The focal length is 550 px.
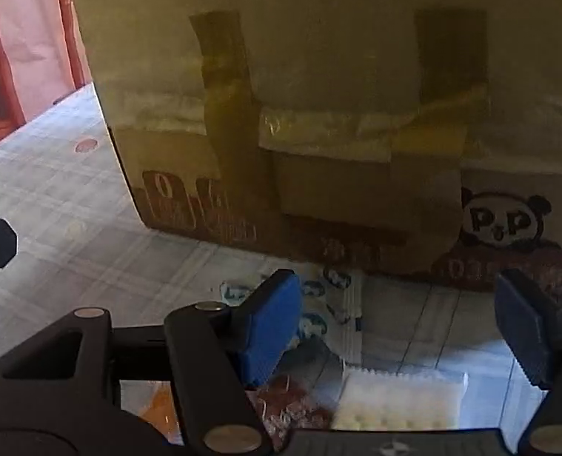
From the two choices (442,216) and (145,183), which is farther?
(145,183)

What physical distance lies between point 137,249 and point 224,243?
2.63 inches

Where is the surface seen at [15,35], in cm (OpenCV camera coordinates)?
(-40.8, -26.3, 71.9)

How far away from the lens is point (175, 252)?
1.175 ft

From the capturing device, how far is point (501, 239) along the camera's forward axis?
244mm

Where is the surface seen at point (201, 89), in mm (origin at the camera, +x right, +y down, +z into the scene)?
(-42, -69, 275)

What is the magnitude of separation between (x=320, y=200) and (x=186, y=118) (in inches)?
3.35

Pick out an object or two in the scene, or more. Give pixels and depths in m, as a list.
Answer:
- tall taped cardboard box (363,67): 0.222 m

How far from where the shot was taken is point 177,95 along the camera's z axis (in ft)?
0.939

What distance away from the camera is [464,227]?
250 millimetres

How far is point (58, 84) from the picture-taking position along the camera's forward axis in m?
0.764

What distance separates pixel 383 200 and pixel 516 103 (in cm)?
8.3

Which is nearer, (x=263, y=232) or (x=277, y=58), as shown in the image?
(x=277, y=58)

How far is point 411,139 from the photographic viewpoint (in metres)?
0.211

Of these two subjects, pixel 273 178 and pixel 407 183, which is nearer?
pixel 407 183

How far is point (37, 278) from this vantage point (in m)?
0.362

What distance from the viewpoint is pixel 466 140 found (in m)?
0.219

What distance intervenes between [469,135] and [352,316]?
0.104 meters
